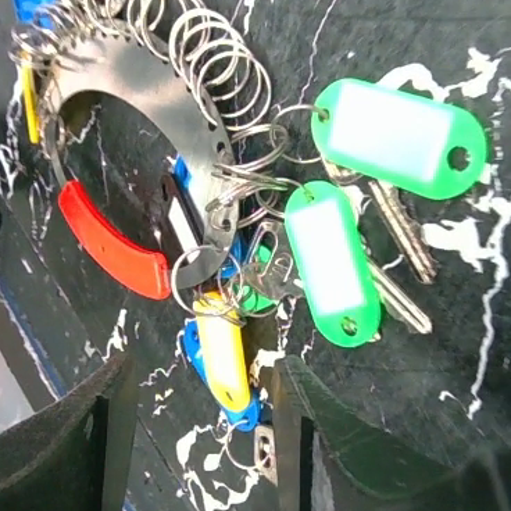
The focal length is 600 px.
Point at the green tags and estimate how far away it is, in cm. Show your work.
Location: (399, 133)
Opposite edges: (384, 183), (413, 94)
Size in pixels = sqrt((413 - 384)^2 + (183 - 94)^2) = 94 px
True size: about 2.2 cm
Distance = focal length * true size / size in pixels = 600 * 2.2 / 94 = 14.0 cm
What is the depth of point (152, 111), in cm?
20.8
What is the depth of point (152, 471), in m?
0.307
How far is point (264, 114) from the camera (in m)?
0.185
